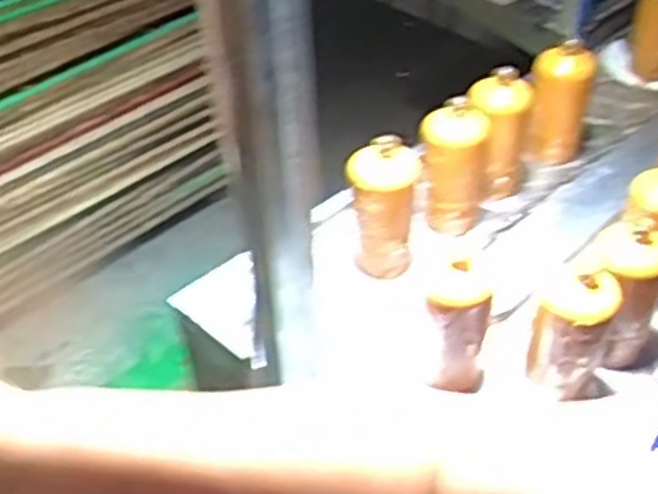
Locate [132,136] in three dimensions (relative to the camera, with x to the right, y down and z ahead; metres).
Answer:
(-0.418, -0.236, 1.843)

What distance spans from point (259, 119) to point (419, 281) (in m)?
0.555

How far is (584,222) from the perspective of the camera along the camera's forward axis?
3.865 ft

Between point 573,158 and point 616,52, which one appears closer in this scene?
point 573,158

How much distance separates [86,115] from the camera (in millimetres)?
1778

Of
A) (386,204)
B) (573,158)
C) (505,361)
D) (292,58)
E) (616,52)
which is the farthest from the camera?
(616,52)

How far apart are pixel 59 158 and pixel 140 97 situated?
0.672ft

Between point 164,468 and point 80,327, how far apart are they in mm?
1589

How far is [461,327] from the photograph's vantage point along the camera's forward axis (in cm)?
96.9

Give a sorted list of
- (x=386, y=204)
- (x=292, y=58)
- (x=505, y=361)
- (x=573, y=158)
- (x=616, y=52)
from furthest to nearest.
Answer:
(x=616, y=52) → (x=573, y=158) → (x=505, y=361) → (x=386, y=204) → (x=292, y=58)

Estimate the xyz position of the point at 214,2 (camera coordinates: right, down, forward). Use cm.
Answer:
(-7.6, -16.3, 57.5)

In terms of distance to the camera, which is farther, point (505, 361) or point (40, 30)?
point (40, 30)

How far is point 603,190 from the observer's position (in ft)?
3.998

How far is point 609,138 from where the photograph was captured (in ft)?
4.299

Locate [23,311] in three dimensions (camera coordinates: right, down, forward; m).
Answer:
(-0.639, 0.134, 1.834)

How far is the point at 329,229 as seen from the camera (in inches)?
44.59

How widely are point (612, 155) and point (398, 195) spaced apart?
0.441 meters

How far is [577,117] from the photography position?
1211 millimetres

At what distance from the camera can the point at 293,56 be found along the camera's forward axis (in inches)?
24.04

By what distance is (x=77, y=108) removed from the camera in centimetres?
175.5

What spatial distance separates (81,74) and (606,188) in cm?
104.9
